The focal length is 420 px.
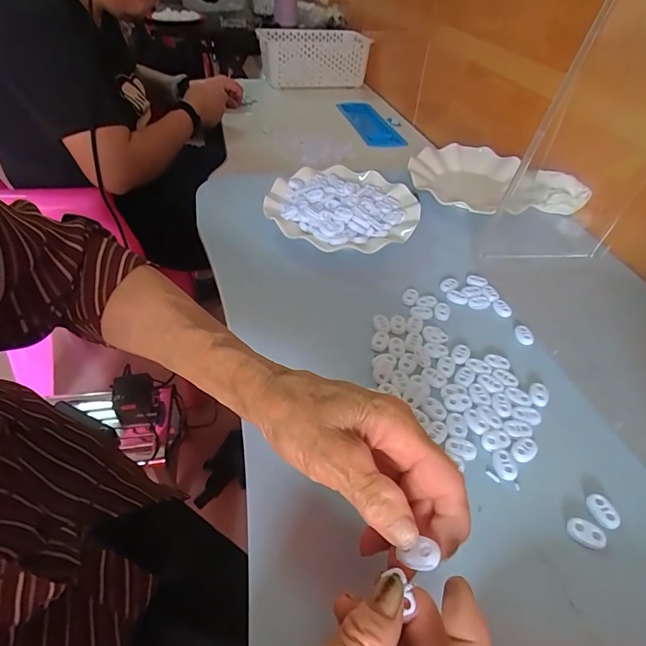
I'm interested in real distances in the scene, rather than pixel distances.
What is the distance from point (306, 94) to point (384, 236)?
0.90 metres

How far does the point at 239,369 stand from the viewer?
247 mm

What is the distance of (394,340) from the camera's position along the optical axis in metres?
0.39

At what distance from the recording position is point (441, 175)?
2.075ft

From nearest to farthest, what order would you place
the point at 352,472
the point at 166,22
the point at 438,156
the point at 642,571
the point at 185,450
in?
the point at 352,472
the point at 642,571
the point at 438,156
the point at 185,450
the point at 166,22

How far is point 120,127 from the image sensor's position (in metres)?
0.71

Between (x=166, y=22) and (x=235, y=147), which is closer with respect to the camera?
(x=235, y=147)

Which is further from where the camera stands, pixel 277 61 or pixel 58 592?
pixel 277 61

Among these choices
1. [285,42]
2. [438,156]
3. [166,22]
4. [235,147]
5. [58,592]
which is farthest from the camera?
[166,22]

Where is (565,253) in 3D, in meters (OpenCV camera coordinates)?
(0.283, -0.082, 0.495)

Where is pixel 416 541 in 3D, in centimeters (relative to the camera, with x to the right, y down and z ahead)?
(4.5, 10.5, 20.3)

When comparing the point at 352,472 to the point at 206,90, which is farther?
the point at 206,90

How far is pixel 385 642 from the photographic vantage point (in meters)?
0.17

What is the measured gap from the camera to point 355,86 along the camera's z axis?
4.223 feet

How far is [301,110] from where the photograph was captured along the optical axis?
1.20 meters

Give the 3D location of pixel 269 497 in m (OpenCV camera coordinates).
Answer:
(-0.037, 0.119, 0.289)

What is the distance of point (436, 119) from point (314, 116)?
35.4 centimetres

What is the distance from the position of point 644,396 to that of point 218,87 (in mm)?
1024

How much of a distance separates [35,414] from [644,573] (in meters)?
0.48

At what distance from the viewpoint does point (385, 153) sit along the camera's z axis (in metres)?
0.96

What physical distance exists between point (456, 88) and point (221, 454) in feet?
3.41

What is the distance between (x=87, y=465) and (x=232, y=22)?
1524 millimetres

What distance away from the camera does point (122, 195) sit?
0.75 metres
